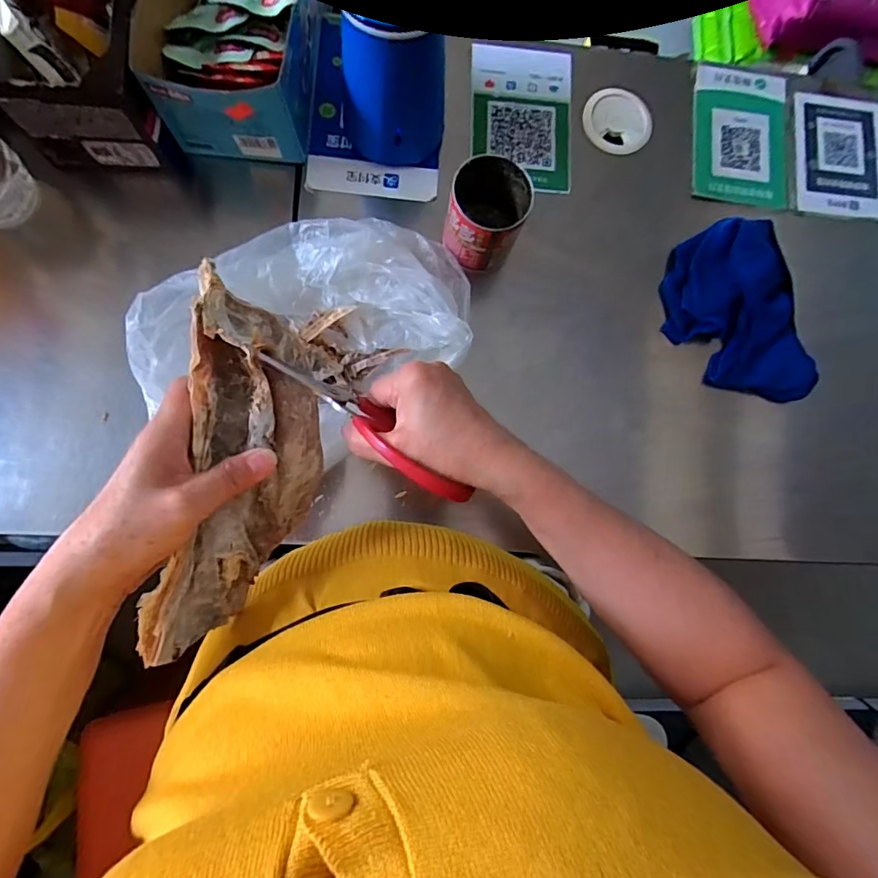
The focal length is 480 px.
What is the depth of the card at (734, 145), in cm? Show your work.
Endpoints: (738, 68), (738, 204)
Physical size ≈ 13.9 cm
Size in pixels = 204 - 68 = 136 px
Depth = focal length · physical size / size in pixels = 480 · 13.9 / 136 = 49.1 cm
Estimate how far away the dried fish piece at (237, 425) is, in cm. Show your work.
Endpoints: (215, 266), (143, 664)
Physical size ≈ 24.8 cm
Size in pixels = √((215 - 143)² + (664 - 266)²) = 404 px
Depth = focal length · physical size / size in pixels = 480 · 24.8 / 404 = 29.5 cm
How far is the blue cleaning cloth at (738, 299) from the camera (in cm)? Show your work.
Endpoints: (738, 216), (738, 393)
Physical size ≈ 16.4 cm
Size in pixels = 393 - 216 = 177 px
Depth = focal length · physical size / size in pixels = 480 · 16.4 / 177 = 44.5 cm
